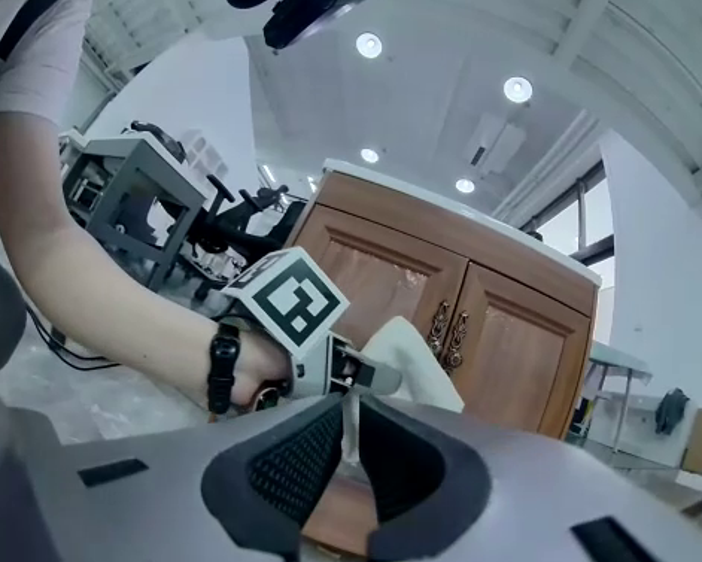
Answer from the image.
1. When you look at this picture and think about how far things are from the camera, which would you say is nearer, point (218, 93) or point (291, 263)?
point (291, 263)
2. Depth-wise, the cloth seen at (410, 352) or point (483, 234): which comes first? It may not be in the frame, in which case answer "skip".
the cloth seen at (410, 352)
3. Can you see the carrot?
no
4. At which pixel can you see a two-door cabinet, and how far away, in meters? It may not be in the frame, in which case answer "skip".
(511, 331), 0.31m
